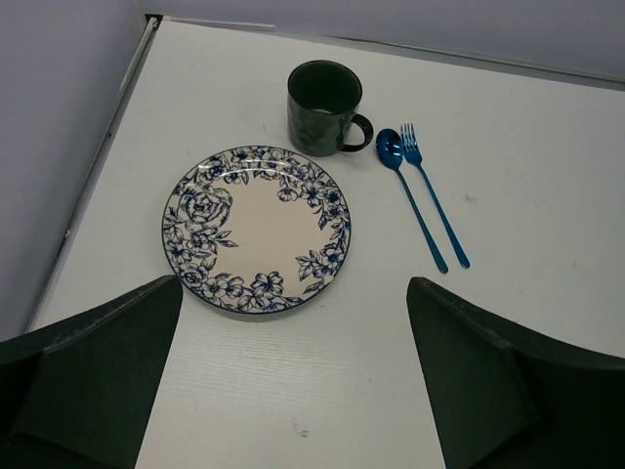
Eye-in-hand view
<question>Wider than 14 cm? I mean the floral plate. Write 1 for yes and 0 for no.</question>
<answer>1</answer>
<question>Camera distance of the floral plate? Report lengths in cm. Roughly is fine.</question>
<answer>Roughly 46 cm.</answer>
